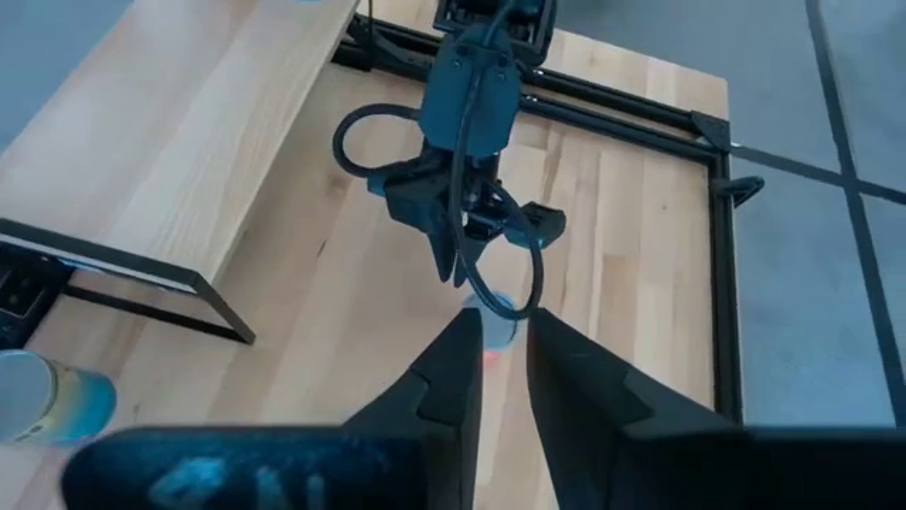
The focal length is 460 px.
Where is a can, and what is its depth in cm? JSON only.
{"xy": [58, 397], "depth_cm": 35.6}
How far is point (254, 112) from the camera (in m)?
0.417
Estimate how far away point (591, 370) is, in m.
0.072
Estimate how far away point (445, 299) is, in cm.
52.8
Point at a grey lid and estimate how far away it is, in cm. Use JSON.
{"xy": [26, 377], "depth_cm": 34.7}
